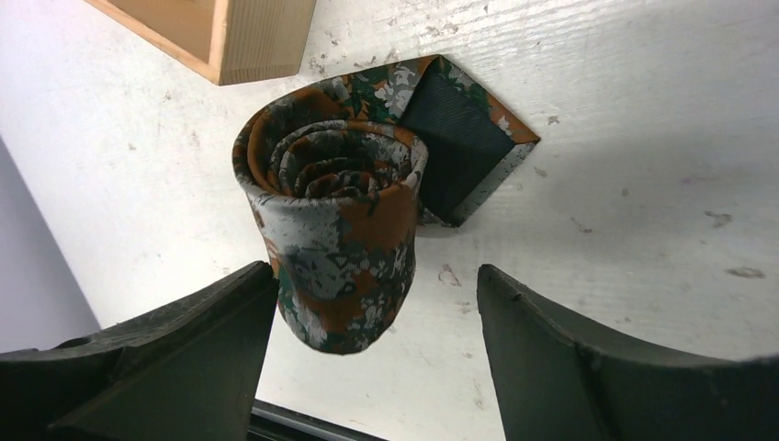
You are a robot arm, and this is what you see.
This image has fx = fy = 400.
how far sideways is the wooden box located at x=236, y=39 from the tool tip
A) left 6 cm B) right 6 cm
Answer: A) left 6 cm
How far away along the pointing direction is the wooden box from the gripper fingertips?
A) 4 cm B) 8 cm C) 2 cm
Answer: B) 8 cm
How much farther forward along the gripper's axis is the brown-rust speckled fabric necktie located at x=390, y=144 than the fingertips?
A) 4 cm B) 11 cm C) 2 cm D) 6 cm
Answer: D) 6 cm
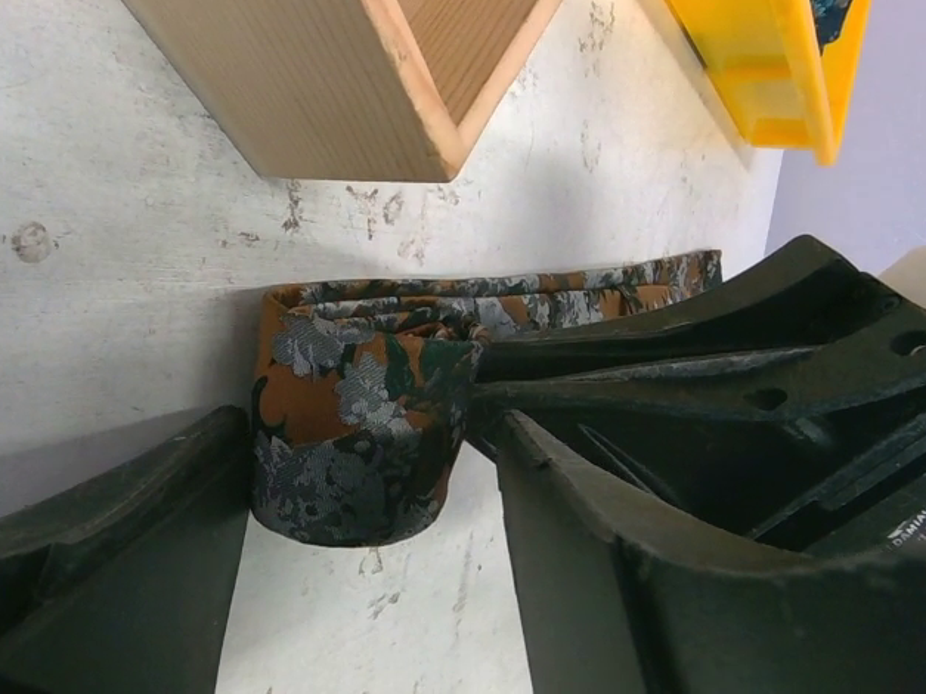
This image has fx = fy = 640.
How far away along the pointing direction is the wooden box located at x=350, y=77 from the gripper fingertips, in cm? A rough figure will do.
Answer: 2 cm.
